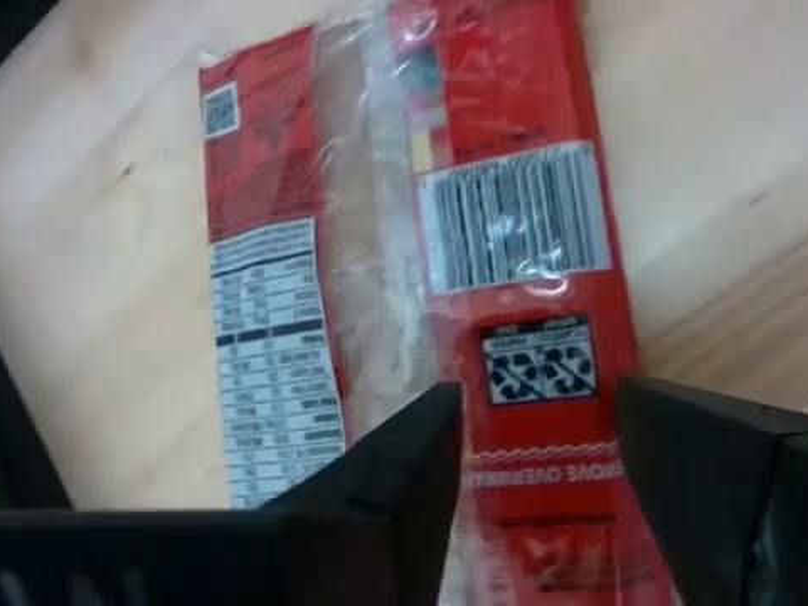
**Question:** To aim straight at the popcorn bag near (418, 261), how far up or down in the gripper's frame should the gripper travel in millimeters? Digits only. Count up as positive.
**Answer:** 25

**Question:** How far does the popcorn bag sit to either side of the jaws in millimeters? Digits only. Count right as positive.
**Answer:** -24

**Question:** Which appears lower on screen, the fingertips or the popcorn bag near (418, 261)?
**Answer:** the fingertips

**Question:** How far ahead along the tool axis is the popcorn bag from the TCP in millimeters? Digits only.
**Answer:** 15

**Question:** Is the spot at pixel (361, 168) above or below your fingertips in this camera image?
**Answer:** above

